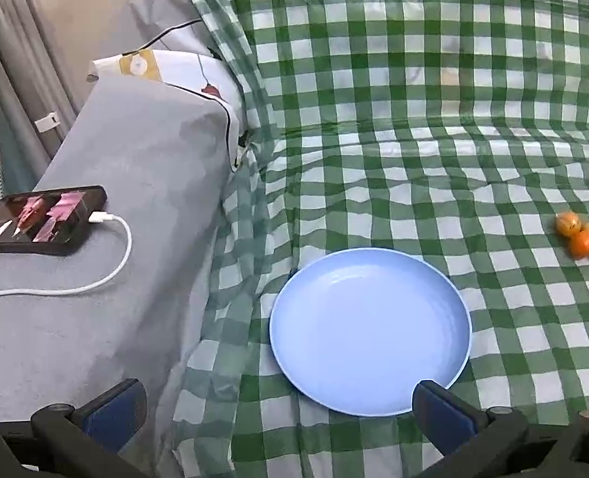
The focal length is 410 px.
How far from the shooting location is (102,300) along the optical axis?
0.954 feet

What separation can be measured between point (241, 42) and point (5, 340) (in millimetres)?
509

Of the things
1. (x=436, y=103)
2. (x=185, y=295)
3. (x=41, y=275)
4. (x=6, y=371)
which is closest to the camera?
(x=6, y=371)

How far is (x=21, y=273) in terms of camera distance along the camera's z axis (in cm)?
28.5

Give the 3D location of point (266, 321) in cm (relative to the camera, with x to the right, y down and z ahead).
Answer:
(-2.7, 8.0, 39.2)

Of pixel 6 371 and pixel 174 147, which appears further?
pixel 174 147

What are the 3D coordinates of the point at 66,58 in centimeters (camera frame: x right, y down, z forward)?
(-54.9, -46.2, 82.5)

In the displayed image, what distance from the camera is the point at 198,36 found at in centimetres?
58.3

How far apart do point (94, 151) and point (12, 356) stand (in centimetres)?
24.7

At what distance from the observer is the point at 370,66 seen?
2.018ft

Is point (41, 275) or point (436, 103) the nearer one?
point (41, 275)

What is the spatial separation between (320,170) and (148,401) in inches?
15.43

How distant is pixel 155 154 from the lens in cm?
42.1

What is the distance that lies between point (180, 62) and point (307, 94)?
0.687 ft

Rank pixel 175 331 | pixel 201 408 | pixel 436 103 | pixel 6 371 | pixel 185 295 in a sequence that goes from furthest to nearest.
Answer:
1. pixel 436 103
2. pixel 185 295
3. pixel 175 331
4. pixel 201 408
5. pixel 6 371

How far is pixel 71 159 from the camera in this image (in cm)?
39.9

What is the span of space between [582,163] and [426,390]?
61.7 cm

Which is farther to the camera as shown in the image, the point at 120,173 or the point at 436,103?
the point at 436,103

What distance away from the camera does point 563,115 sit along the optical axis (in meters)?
0.608

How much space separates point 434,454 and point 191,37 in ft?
2.101

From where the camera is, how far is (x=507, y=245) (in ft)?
1.497

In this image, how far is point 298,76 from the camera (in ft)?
2.047

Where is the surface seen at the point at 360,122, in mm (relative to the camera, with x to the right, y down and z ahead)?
(110, -197, 666)
